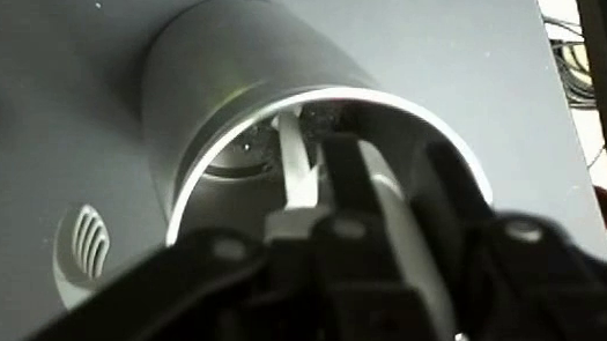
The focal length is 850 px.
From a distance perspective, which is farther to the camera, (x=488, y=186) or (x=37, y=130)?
(x=488, y=186)

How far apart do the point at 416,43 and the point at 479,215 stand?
314 millimetres

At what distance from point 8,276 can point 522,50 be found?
0.966 feet

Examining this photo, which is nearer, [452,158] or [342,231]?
[342,231]

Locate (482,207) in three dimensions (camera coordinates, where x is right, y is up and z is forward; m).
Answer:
(0.029, -0.006, 0.142)

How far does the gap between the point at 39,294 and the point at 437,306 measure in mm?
344

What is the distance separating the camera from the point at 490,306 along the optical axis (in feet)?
0.422

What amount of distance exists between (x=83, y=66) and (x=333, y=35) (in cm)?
12.8

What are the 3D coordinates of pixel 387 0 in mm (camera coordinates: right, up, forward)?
(43, 87, 434)

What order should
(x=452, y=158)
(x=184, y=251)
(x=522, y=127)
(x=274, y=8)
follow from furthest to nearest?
1. (x=522, y=127)
2. (x=274, y=8)
3. (x=452, y=158)
4. (x=184, y=251)

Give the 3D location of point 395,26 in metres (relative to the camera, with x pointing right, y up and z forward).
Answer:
(0.047, 0.075, 0.438)

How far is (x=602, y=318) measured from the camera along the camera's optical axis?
0.340 ft

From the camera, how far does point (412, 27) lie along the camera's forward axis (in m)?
0.440

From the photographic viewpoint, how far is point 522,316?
0.370 ft

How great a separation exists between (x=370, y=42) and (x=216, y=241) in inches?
12.98

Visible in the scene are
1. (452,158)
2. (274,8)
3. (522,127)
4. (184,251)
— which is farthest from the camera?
(522,127)

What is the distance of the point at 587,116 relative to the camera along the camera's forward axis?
0.533 meters

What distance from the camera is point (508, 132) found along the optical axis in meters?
0.466

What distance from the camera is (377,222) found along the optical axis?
133mm

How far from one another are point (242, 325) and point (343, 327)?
0.081 ft

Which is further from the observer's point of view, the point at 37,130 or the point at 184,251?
the point at 37,130

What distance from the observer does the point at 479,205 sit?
14.3 centimetres

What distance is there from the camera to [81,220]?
43.3 cm
